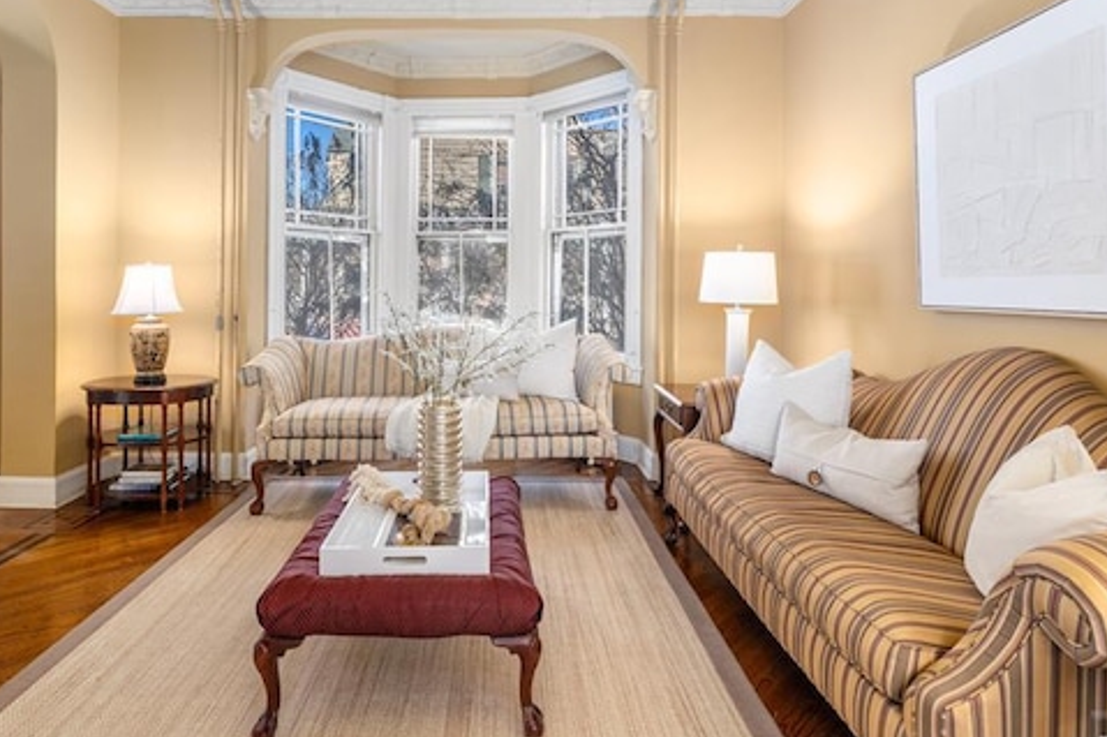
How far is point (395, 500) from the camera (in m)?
2.31
